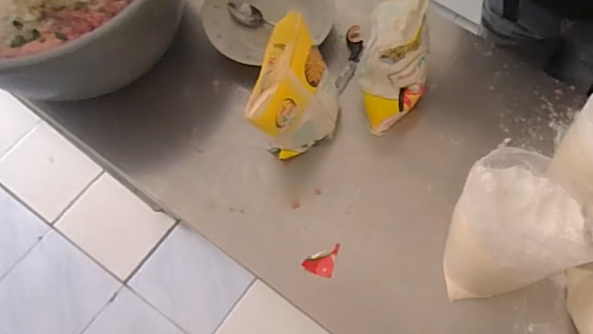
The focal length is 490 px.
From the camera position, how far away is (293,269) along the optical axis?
0.641 metres

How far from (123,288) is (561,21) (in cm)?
135.0

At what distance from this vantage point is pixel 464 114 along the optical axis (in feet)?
2.308

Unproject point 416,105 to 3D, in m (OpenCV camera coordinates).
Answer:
(0.175, -0.089, 0.693)

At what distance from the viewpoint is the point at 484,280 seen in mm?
548

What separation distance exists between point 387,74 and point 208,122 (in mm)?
281

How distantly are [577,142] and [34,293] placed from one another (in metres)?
1.522

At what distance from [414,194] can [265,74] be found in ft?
0.828

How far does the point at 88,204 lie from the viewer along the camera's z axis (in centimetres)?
158.5

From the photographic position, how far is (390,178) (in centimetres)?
67.6

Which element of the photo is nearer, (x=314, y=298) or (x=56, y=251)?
(x=314, y=298)

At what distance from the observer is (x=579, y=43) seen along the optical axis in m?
0.724

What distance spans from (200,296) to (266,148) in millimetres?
886

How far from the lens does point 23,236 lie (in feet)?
5.700

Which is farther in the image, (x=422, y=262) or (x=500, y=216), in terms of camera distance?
(x=422, y=262)

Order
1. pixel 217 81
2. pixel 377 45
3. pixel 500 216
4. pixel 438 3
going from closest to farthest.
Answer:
pixel 500 216, pixel 377 45, pixel 217 81, pixel 438 3

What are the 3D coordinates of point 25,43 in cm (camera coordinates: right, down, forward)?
(-35.0, -16.2, 71.6)

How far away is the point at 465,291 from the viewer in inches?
22.98

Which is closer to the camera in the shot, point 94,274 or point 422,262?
point 422,262

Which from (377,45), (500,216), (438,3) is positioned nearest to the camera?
(500,216)

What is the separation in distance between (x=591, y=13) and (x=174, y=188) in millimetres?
658

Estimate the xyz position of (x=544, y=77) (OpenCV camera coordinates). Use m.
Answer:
(0.375, -0.136, 0.697)

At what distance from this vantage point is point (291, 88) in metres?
0.598
